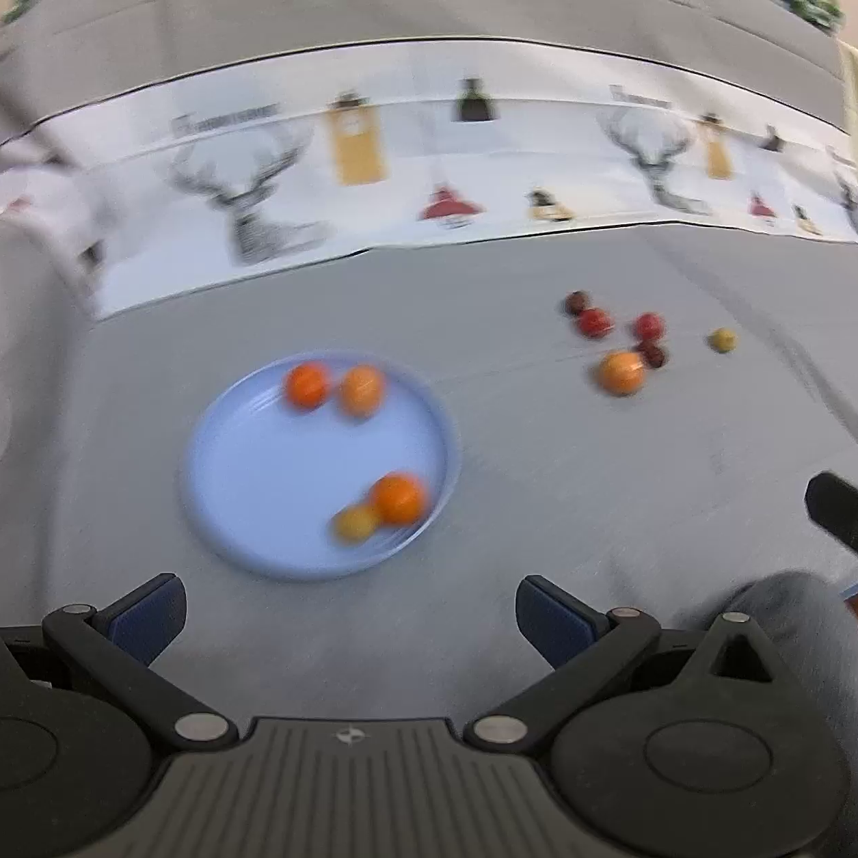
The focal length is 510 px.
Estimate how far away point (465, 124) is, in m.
0.56
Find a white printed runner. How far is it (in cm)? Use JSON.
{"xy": [438, 163], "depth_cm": 58.8}
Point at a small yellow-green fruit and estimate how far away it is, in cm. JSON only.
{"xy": [723, 339], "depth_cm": 43.1}
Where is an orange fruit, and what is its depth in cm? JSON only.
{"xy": [621, 372], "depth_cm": 40.0}
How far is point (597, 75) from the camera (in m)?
0.52
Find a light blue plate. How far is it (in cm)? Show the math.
Pixel: (260, 491)
Endpoints: (185, 462), (455, 471)
Span in pixels = sqrt((455 - 185)^2 + (471 - 462)^2) = 270 px
Actual span ≈ 20.1 cm
Depth = focal length * actual span / span in pixels = 510 * 20.1 / 270 = 38.0 cm
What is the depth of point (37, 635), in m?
0.08
